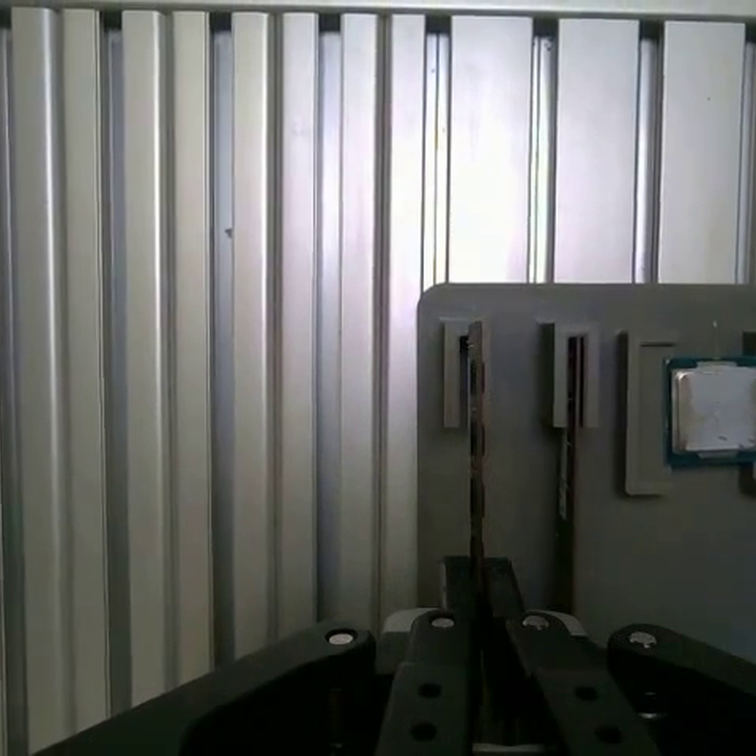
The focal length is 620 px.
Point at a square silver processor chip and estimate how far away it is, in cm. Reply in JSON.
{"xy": [715, 394], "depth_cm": 21.6}
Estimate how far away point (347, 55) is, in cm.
22.5
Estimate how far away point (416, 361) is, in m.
0.228
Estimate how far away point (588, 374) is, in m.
0.204
